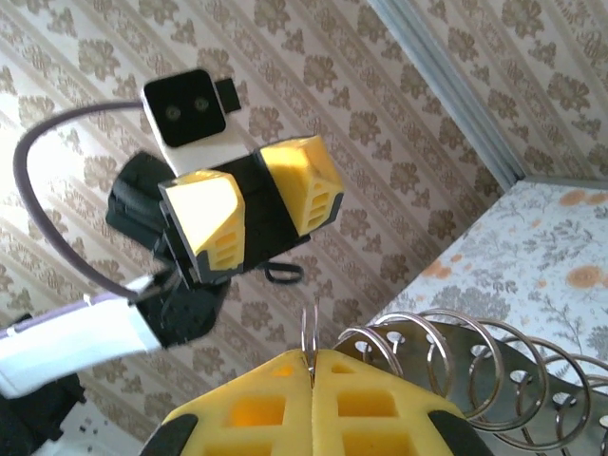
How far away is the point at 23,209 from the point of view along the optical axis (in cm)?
66.3

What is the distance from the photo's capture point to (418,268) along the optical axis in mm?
826

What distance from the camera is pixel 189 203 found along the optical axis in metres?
0.17

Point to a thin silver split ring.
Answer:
[309,328]

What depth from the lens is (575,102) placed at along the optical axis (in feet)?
1.80

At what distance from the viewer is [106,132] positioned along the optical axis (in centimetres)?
66.2

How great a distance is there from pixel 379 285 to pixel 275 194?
2.071 feet

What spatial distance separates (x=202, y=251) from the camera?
17.1 centimetres

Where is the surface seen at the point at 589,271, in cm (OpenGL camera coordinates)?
(37.6, -5.8, -48.7)

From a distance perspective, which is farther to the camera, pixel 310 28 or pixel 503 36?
pixel 310 28

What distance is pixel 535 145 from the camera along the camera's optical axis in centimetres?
69.5

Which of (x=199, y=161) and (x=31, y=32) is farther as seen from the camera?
(x=31, y=32)

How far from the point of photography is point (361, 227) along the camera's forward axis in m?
0.78

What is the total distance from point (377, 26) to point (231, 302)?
618mm

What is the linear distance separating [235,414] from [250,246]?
0.16m

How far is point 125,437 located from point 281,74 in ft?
2.06

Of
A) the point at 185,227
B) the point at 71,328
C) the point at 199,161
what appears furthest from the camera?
the point at 71,328

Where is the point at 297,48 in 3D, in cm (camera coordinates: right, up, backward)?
(-1.7, 33.5, -69.1)
